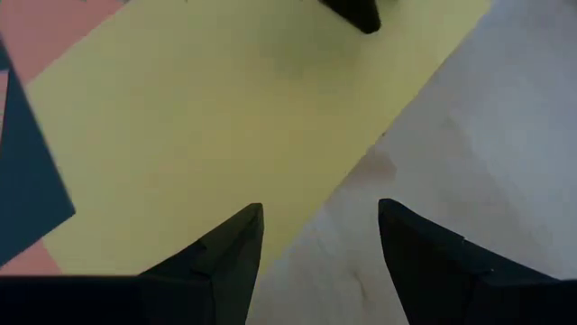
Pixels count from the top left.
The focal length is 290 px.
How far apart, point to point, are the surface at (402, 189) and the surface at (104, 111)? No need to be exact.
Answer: 8 inches.
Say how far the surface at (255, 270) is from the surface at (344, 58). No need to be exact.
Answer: 6 inches.
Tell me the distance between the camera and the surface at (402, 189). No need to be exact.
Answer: 6 inches.
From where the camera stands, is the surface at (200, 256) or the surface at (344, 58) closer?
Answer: The surface at (200, 256).
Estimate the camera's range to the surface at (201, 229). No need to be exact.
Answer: 7 inches.
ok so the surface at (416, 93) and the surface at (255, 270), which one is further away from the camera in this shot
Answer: The surface at (416, 93).
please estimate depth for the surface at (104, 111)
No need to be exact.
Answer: 8 inches.
